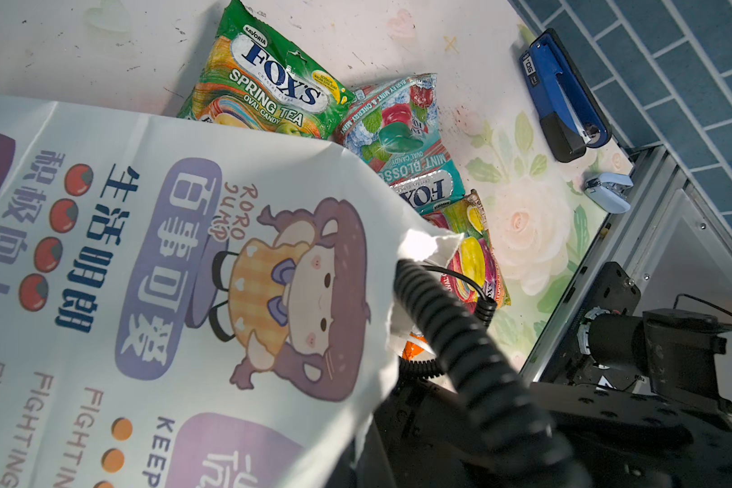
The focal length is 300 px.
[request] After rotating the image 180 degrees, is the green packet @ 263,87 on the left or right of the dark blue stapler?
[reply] right
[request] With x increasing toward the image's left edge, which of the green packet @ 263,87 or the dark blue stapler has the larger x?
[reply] the green packet
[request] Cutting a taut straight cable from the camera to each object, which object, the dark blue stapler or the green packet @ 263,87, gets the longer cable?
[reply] the dark blue stapler
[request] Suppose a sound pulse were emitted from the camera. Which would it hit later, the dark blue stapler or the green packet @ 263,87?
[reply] the dark blue stapler
